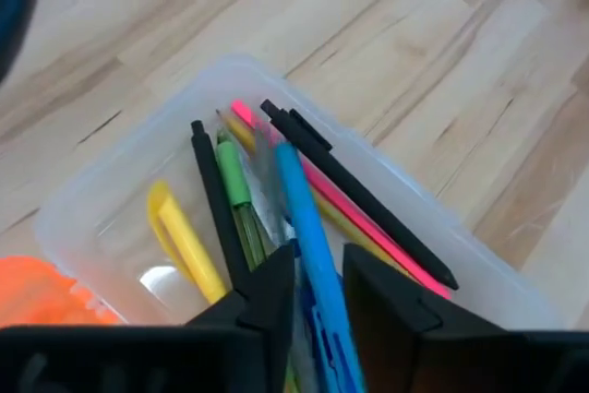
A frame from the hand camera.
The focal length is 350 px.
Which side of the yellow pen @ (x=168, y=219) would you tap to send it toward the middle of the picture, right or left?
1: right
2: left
2
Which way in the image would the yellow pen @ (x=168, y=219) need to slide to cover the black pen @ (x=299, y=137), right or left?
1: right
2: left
1
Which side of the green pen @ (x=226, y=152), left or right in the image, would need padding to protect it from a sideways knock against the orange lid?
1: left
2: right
1
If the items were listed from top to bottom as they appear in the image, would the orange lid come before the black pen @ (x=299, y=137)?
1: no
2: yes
1
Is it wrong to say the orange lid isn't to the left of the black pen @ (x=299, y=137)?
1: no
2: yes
2
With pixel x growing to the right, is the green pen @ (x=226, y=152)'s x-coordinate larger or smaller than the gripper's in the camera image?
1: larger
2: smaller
2
